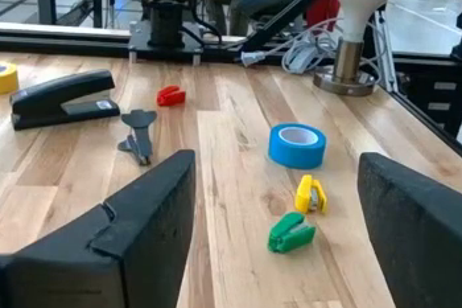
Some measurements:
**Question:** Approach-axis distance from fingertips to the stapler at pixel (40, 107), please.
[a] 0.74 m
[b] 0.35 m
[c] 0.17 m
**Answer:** [b]

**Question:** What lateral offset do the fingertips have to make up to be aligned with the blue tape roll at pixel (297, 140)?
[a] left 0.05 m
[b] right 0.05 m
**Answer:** [b]

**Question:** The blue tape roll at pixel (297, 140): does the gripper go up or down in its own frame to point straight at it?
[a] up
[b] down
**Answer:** [b]

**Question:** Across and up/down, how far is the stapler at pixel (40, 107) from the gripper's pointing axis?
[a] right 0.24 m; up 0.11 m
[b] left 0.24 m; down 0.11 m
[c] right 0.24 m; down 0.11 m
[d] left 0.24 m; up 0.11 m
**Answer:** [b]

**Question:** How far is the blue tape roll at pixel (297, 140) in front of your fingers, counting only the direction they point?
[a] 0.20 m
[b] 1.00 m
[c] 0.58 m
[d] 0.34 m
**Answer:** [d]

